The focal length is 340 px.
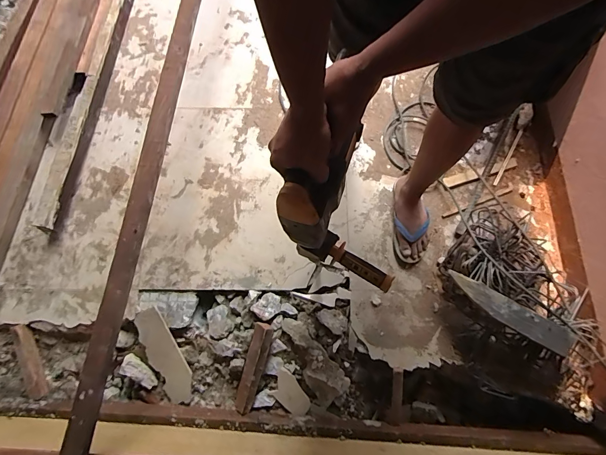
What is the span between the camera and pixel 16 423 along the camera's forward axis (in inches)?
34.33

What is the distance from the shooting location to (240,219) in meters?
1.041

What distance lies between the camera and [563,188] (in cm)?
100.8

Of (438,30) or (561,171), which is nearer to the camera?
(438,30)

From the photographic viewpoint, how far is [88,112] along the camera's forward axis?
1095 mm

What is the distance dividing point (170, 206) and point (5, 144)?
0.554 m

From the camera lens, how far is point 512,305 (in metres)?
0.819

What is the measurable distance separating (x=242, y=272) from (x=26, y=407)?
676 mm

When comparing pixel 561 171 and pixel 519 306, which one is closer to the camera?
pixel 519 306

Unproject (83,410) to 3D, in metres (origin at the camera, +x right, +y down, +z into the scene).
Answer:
(-0.423, 0.353, 0.653)

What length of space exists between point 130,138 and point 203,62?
389 millimetres

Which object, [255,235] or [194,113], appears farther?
[194,113]

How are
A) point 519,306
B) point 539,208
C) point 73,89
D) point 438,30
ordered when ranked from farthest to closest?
point 73,89, point 539,208, point 519,306, point 438,30

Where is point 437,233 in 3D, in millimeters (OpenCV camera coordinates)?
(404, 18, 1017)

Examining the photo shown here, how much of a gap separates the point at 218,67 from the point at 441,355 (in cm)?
120.2

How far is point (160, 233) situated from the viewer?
1.037 m

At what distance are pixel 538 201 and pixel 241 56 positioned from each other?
112.3 cm

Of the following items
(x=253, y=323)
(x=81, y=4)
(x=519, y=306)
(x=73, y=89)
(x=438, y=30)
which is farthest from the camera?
(x=81, y=4)

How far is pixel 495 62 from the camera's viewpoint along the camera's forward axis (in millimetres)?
490

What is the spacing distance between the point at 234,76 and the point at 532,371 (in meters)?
1.293

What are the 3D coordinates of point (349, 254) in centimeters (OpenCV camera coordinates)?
(9.2, 5.4, 67.5)

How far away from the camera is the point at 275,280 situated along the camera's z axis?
0.988 metres

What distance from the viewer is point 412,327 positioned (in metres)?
0.945
